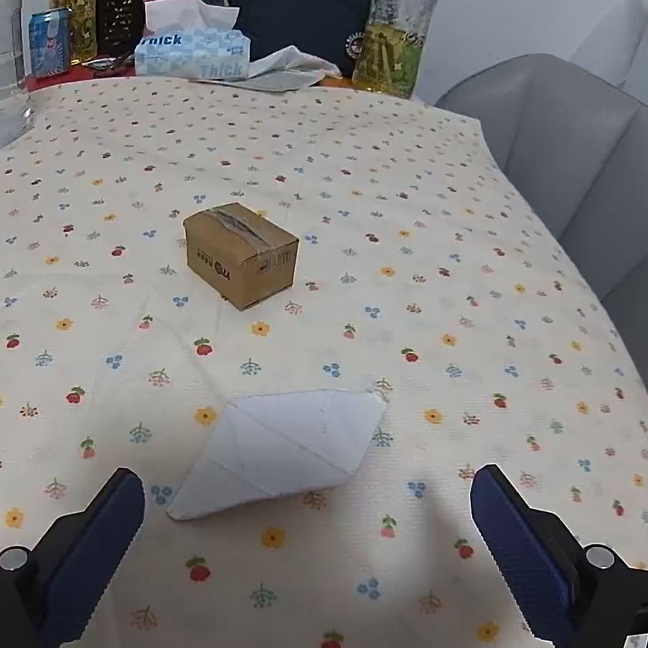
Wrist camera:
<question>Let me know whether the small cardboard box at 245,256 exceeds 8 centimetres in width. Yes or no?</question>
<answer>no</answer>
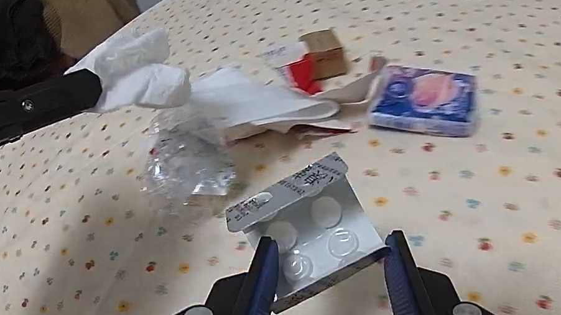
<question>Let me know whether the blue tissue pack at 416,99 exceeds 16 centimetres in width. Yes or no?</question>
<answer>no</answer>
